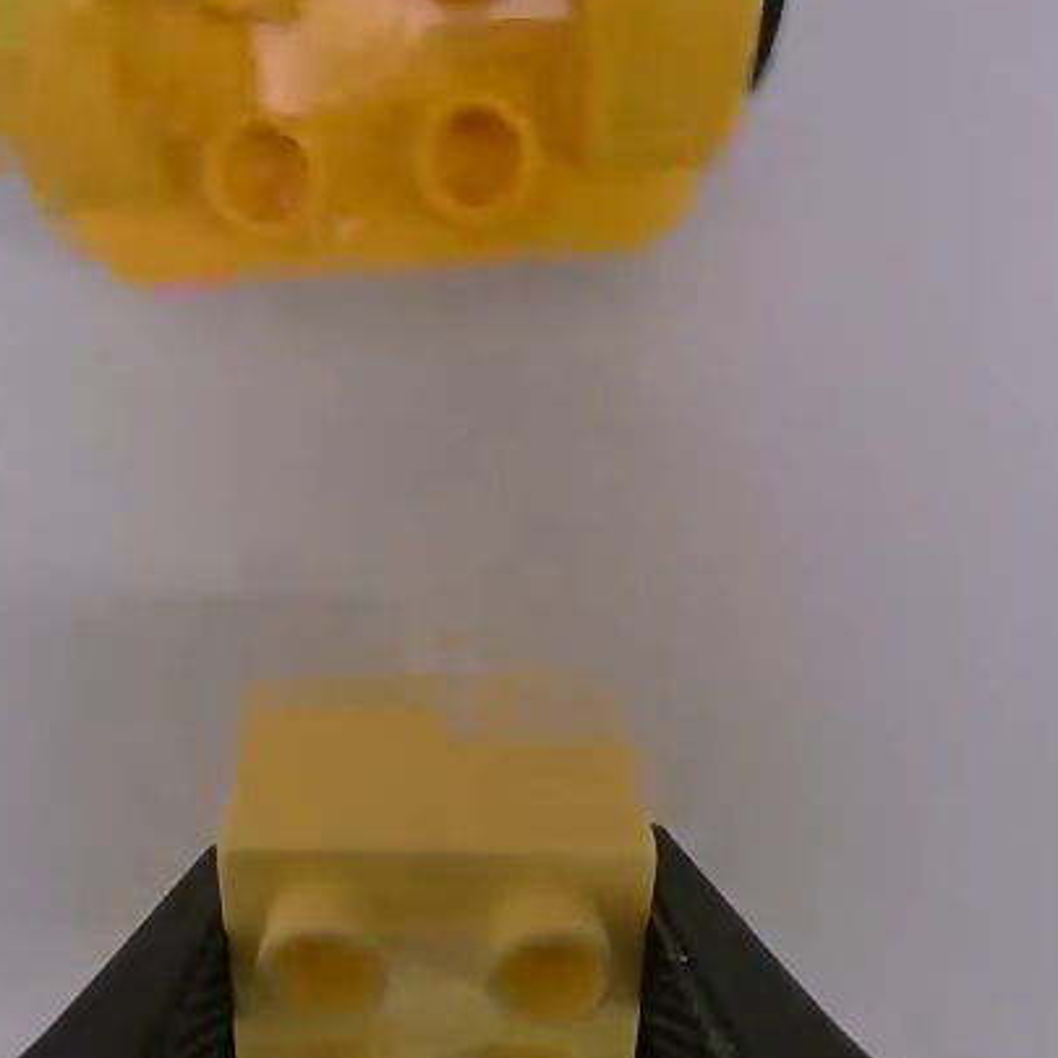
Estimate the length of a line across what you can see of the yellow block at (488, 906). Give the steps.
Physical size ≈ 3.3 cm
Edge pixels: (223, 906), (649, 906)
Size in the image = 649 - 223 = 426 px
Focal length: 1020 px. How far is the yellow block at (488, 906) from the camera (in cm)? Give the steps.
Depth = focal length × physical size / size in the image = 1020 × 3.3 / 426 = 7.9 cm
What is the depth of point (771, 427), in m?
0.105
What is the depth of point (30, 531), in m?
0.113
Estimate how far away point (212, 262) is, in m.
0.085
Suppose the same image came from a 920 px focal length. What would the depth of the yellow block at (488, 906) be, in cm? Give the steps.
Depth = focal length × physical size / size in the image = 920 × 3.3 / 426 = 7.1 cm
